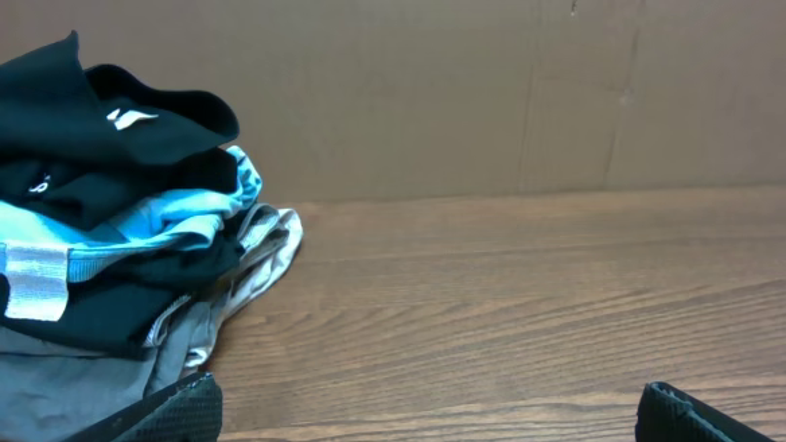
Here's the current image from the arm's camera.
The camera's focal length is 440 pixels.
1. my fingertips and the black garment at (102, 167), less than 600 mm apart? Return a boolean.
True
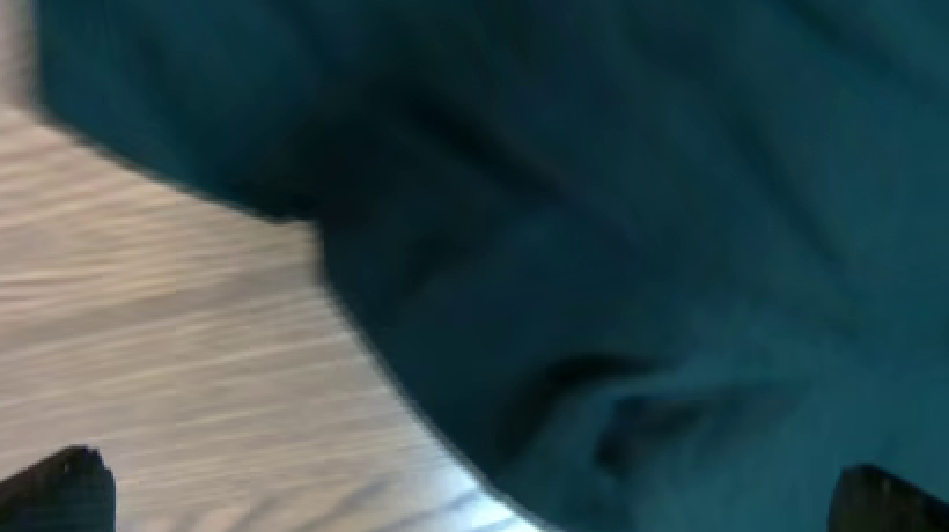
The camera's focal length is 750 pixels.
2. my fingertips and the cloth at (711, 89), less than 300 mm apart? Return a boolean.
True
